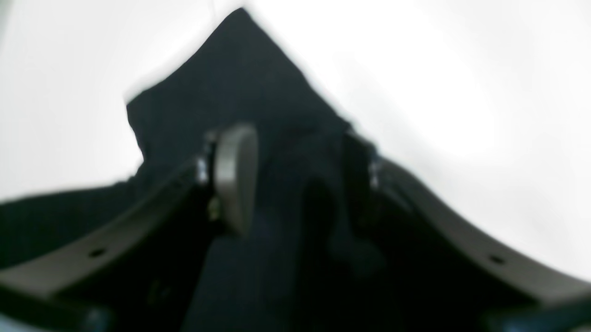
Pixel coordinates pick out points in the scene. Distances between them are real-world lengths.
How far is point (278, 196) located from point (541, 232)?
17.3 cm

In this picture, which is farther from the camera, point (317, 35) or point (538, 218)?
point (317, 35)

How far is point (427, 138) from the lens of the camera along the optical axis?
183mm

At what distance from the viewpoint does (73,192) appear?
0.26 meters

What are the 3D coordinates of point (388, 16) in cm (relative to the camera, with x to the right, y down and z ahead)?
(7.4, -12.1, 20.4)

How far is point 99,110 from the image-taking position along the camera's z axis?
28.7 centimetres

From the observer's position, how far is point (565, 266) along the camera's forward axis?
0.15 meters

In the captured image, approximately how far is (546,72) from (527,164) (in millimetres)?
64

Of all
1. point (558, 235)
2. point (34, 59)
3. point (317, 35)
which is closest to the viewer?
point (558, 235)

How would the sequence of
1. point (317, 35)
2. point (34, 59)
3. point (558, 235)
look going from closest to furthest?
point (558, 235)
point (317, 35)
point (34, 59)

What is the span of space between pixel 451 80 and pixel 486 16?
0.05 metres

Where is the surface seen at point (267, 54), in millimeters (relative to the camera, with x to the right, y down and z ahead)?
(-25, -97, 219)

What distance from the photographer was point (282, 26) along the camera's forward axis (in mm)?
230

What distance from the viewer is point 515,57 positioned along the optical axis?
173mm

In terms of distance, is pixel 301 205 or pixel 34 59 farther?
pixel 34 59

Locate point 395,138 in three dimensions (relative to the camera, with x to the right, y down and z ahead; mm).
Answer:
(75, -21, 190)

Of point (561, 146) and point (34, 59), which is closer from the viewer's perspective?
point (561, 146)

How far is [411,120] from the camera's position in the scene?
188 millimetres

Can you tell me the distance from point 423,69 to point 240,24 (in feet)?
0.55

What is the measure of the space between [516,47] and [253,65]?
0.19 meters

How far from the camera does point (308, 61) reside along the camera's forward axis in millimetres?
218

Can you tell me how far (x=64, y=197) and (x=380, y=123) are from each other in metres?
0.32

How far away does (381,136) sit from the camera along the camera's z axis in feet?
0.63
